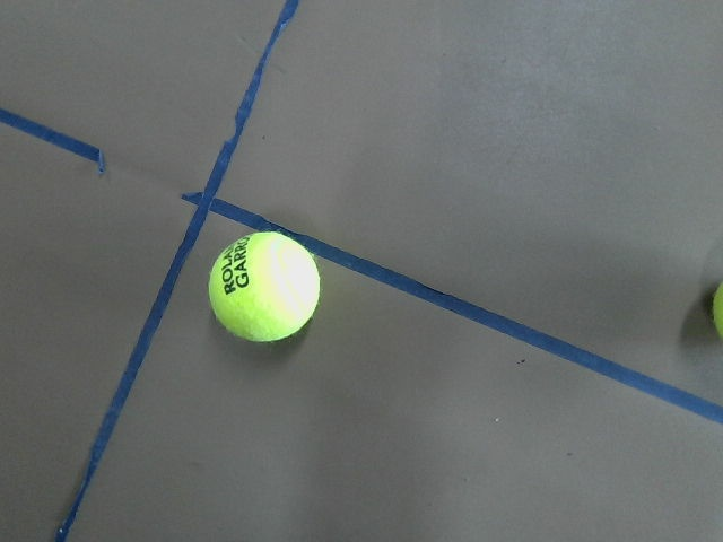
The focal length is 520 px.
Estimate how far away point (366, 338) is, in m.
0.355
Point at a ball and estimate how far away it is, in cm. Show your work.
Location: (264, 276)
Endpoints: (208, 286), (319, 286)
Apparent size = 319 - 208 = 111 px
Actual size: about 6.6 cm
Depth = focal length * actual size / apparent size = 520 * 6.6 / 111 = 30.9 cm
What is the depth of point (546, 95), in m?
0.352
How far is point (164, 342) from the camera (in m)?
0.372
